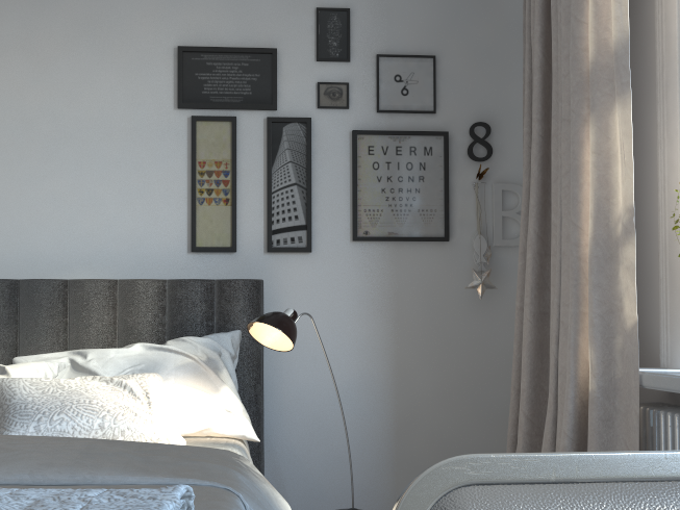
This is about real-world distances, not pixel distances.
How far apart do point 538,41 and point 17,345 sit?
2041 mm

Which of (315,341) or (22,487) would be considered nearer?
(22,487)

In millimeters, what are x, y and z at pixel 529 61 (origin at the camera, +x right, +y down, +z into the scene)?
(660, -671, 3245)

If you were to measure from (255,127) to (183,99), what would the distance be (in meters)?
0.28

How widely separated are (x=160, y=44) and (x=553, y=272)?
5.48ft

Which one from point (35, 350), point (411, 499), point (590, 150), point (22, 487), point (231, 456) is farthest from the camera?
point (35, 350)

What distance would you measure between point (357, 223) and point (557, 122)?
0.86m

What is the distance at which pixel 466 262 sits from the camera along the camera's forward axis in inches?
137

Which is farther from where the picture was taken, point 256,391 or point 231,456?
point 256,391

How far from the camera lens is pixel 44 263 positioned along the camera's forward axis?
3364 mm

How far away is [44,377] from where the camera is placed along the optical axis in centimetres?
296

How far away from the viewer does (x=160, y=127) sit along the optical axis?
11.3ft

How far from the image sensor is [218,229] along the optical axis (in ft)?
11.2

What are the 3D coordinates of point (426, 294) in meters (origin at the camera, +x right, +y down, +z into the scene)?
(0.33, 0.15, 3.47)

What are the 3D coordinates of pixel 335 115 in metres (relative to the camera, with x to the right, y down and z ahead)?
(-0.02, -0.52, 3.50)

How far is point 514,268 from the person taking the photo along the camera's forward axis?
3.50 m

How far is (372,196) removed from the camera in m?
3.47

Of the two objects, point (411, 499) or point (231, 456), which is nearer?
point (411, 499)

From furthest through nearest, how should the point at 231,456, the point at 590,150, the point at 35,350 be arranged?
the point at 35,350 > the point at 590,150 > the point at 231,456

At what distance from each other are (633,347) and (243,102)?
174 cm

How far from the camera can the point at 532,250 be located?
3.01 m

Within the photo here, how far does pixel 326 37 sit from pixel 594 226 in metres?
1.42

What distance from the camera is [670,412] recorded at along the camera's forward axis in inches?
91.7
